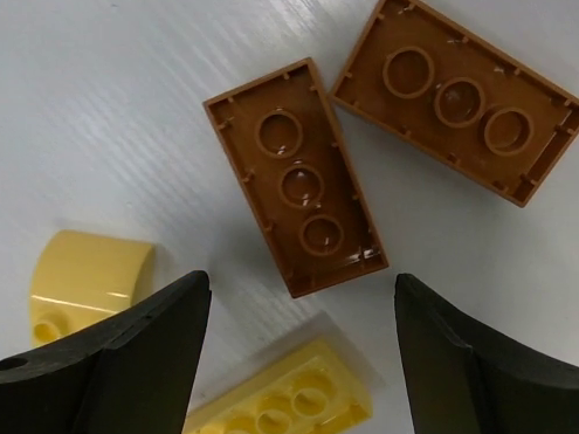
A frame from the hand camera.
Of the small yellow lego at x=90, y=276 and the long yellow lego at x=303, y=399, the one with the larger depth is the long yellow lego.
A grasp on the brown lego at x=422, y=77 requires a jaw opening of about 1.3 inches.
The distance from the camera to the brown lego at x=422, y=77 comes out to 5.0 inches.
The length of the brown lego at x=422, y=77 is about 2.5 inches.
